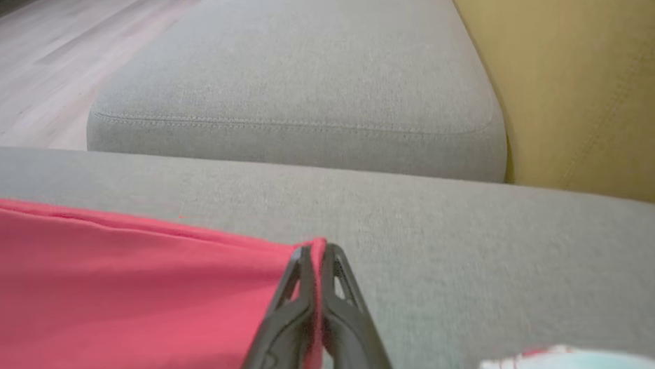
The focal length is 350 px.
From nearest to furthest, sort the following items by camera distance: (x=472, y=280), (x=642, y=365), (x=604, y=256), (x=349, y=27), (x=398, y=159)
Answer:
(x=642, y=365) < (x=472, y=280) < (x=604, y=256) < (x=398, y=159) < (x=349, y=27)

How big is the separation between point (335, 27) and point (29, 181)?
442 millimetres

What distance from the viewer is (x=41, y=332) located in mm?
148

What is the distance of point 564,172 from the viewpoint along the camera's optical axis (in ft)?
1.196

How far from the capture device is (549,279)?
0.192 metres

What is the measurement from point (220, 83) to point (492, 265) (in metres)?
0.367

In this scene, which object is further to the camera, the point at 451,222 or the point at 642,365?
the point at 451,222

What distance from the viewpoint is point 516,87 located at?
0.454m

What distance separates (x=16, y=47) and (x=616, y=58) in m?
2.196

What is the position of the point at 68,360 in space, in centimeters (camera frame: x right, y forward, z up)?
(-11.3, 13.5, -7.6)

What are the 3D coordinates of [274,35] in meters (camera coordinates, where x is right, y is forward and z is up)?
(-0.076, 0.519, 0.210)

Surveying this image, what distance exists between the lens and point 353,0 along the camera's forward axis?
0.654m

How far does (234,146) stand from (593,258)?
1.138 ft

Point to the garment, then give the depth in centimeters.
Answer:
[75,313], 15.4 centimeters

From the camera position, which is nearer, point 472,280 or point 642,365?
point 642,365

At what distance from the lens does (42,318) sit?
15.3cm

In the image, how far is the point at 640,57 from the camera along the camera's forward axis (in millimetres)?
291

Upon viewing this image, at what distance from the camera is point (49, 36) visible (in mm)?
1692
